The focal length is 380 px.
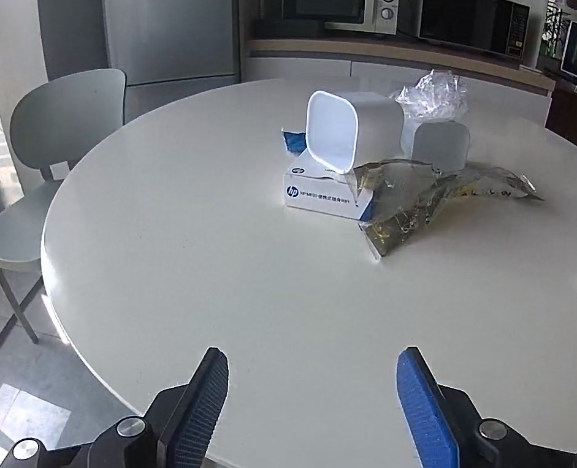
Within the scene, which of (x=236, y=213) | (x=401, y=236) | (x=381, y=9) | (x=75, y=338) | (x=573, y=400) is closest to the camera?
(x=573, y=400)

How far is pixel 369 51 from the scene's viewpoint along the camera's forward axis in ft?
3.917

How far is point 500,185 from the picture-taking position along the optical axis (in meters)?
0.335

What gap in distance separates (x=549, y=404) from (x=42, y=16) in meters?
1.600

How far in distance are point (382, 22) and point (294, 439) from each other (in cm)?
144.8

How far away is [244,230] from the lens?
0.291 meters

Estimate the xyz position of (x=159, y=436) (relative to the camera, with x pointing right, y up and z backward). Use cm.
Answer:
(-3.0, -4.5, -7.3)

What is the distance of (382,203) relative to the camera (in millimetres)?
291

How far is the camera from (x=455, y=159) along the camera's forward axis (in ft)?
1.164

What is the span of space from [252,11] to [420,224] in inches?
52.01

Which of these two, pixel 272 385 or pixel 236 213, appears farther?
pixel 236 213

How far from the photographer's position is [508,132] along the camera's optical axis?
0.512 metres

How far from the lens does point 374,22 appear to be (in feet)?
4.073

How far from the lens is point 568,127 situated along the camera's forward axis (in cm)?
154.1

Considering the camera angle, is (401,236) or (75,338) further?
(401,236)

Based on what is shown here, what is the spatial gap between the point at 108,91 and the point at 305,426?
98.8cm

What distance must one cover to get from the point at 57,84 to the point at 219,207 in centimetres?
97.4

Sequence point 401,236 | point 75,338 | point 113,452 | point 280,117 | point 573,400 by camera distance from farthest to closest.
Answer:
point 280,117
point 401,236
point 75,338
point 573,400
point 113,452

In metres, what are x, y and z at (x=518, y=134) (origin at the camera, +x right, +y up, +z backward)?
(0.366, 0.169, -0.512)

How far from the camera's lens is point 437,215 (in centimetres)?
30.2

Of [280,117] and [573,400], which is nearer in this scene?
[573,400]

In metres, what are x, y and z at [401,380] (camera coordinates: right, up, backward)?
(0.035, -0.045, -0.106)

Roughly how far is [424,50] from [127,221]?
1.229 meters
